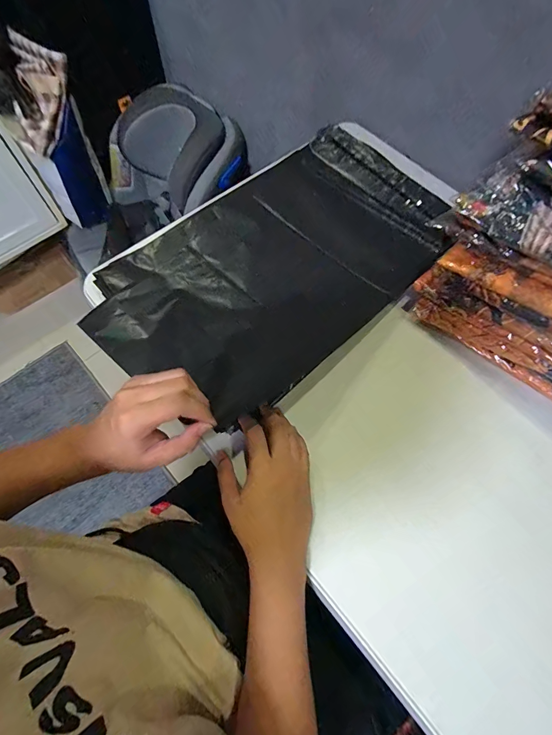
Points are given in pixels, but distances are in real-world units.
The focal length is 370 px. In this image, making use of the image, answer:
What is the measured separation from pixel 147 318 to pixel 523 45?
70.9cm

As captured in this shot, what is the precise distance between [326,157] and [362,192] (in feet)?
0.341

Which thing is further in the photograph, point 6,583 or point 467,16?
point 467,16

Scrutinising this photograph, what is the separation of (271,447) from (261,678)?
20.8 cm

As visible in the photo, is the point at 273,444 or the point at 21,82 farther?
the point at 21,82

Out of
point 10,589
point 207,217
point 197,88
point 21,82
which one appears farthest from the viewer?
point 197,88

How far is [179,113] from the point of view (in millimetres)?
1027

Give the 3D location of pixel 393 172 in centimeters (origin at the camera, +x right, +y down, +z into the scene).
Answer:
(19.2, -31.9, 60.6)

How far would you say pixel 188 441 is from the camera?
345mm

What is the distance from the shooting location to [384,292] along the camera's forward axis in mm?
533

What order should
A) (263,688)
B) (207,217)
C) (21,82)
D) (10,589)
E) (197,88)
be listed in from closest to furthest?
(10,589), (263,688), (207,217), (21,82), (197,88)

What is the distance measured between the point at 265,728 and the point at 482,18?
953mm

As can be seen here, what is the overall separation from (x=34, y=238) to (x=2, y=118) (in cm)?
31.8

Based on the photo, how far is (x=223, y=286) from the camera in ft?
1.721

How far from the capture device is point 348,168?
0.617m

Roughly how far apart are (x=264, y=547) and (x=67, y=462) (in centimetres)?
21.1

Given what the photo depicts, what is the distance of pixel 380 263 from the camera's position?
55.6 cm

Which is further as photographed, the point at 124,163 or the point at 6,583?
the point at 124,163

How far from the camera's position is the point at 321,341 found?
503mm

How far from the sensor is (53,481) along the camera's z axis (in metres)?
0.360

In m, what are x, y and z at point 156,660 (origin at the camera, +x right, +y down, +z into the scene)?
(-0.105, 0.257, 0.316)

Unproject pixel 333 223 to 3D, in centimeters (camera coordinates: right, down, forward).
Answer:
(9.0, -22.7, 58.1)

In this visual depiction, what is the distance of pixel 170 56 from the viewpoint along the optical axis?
1076 mm
